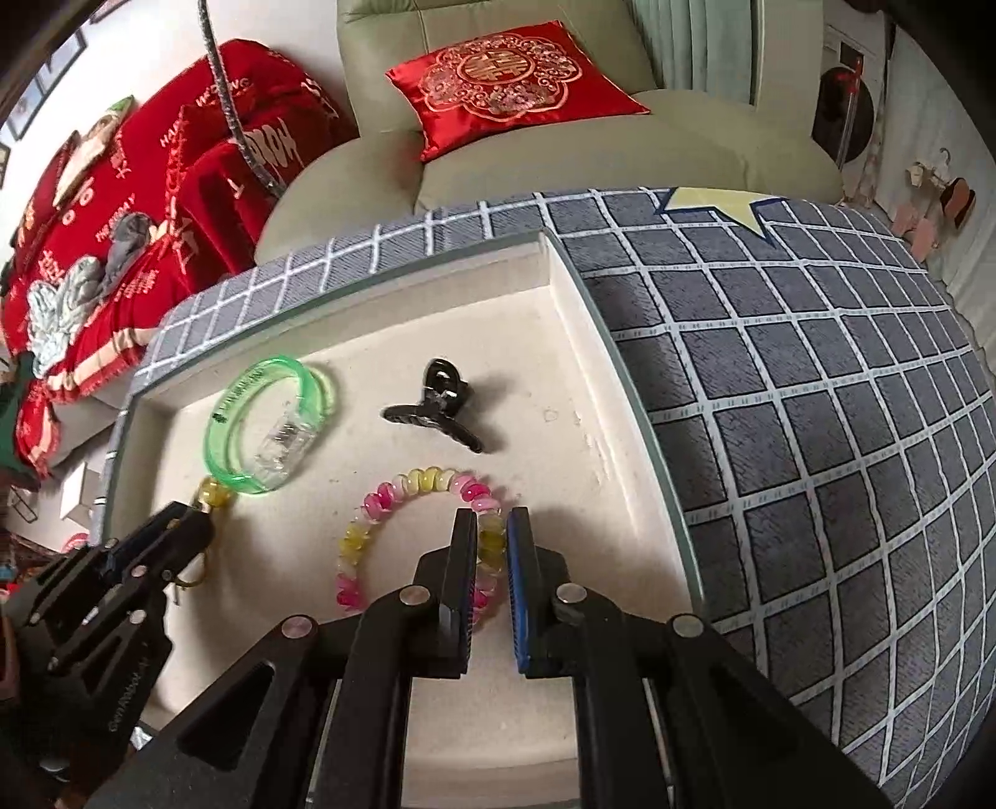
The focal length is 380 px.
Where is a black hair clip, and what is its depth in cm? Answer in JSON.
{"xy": [444, 391], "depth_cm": 14.6}
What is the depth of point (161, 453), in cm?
19.2
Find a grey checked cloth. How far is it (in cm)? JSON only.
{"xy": [814, 389], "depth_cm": 13.2}
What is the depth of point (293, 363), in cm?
17.4
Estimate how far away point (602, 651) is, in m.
0.056
